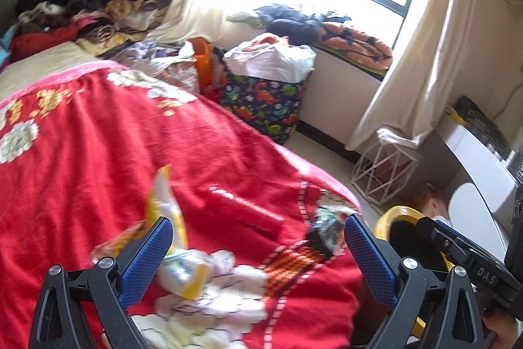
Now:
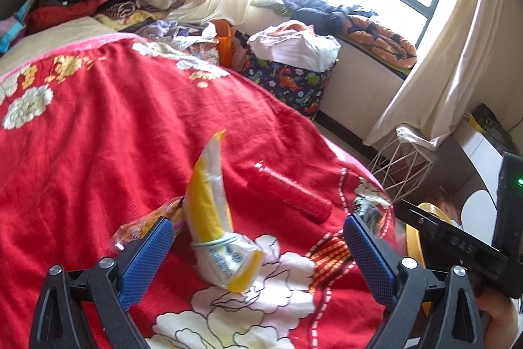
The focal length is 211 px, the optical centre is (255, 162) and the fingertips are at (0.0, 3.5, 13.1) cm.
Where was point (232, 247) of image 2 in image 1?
[183, 261]
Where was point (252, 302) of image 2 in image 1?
[204, 308]
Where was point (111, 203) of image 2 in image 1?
[88, 227]
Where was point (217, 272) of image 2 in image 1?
[170, 281]
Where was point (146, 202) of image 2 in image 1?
[118, 225]
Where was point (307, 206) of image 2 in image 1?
[259, 223]
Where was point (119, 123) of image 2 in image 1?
[94, 157]
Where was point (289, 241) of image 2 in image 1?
[243, 255]
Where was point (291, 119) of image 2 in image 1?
[251, 139]
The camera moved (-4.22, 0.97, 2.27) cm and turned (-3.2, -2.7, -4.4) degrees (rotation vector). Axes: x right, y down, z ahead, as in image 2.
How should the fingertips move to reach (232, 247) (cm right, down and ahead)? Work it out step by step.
In image 1: (183, 261)
Lens distortion: too large to triangulate
Estimated depth ~ 13.9 cm
Right of the camera ~ -1.6 cm
Down from the camera ~ 6.0 cm
Offset = (right, down, depth) - fingertips = (-1.6, 6.0, 13.9) - (0.0, 3.5, 13.1) = (-1.6, 2.5, 0.8) cm
Between the fingers? no
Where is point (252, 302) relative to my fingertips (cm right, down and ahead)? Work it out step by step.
In image 1: (204, 308)
Lens distortion: too large to triangulate
Estimated depth ~ 12.6 cm
Right of the camera ~ -0.2 cm
Down from the camera ~ 10.0 cm
Offset = (right, down, depth) - fingertips = (-0.2, 10.0, 12.6) - (0.0, 3.5, 13.1) = (-0.2, 6.5, -0.5) cm
Between the fingers? no
